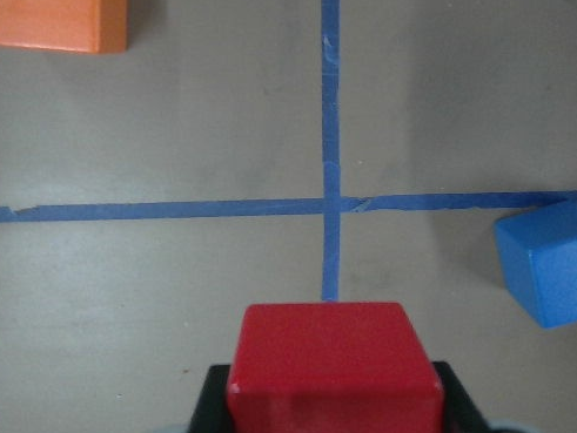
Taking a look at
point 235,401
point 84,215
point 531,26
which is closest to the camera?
point 235,401

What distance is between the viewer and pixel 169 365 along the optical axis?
0.355m

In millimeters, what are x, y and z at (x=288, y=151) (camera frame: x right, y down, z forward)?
(0, -38, 316)

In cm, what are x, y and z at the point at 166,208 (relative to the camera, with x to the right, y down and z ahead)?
(-7.2, -0.5, 32.4)

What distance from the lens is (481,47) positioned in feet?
0.989

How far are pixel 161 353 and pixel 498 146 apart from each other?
24.4 cm

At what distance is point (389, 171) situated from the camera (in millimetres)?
321

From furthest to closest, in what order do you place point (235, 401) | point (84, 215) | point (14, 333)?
1. point (14, 333)
2. point (84, 215)
3. point (235, 401)

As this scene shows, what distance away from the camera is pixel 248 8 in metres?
0.292

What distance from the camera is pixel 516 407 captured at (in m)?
0.372

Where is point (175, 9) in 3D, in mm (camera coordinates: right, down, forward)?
(-61, -112, 291)

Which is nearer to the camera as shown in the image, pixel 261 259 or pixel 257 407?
pixel 257 407

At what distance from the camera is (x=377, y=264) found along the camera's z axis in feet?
1.109

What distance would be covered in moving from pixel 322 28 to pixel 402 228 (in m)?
0.126

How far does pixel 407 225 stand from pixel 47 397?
25.6 centimetres

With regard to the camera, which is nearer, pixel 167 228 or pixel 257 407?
pixel 257 407

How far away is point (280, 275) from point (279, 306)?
0.171 m

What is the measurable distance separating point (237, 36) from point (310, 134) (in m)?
0.067

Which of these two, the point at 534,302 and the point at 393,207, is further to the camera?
the point at 393,207

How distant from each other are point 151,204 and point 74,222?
0.154ft

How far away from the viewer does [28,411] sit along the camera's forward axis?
36.2 centimetres

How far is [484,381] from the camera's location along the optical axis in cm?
36.5

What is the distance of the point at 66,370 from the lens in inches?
13.93
